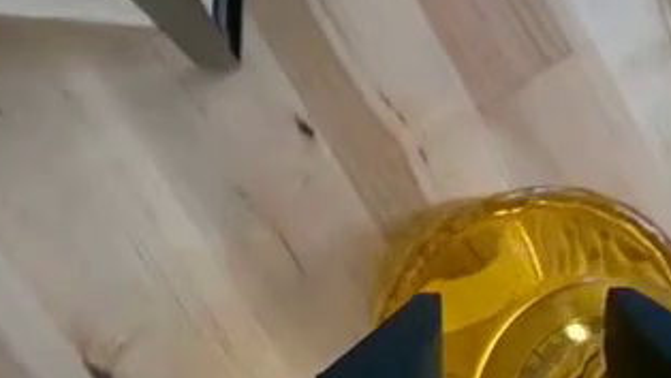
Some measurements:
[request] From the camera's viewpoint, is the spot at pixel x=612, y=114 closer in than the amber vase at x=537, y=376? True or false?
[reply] False
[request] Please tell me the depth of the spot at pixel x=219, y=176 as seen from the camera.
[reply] 20.6 cm
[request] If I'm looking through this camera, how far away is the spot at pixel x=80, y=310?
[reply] 20.5 cm
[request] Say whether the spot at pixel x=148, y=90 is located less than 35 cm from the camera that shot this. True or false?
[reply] True
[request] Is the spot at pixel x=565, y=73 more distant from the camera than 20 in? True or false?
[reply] False
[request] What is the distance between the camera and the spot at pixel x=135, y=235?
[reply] 20.5 cm
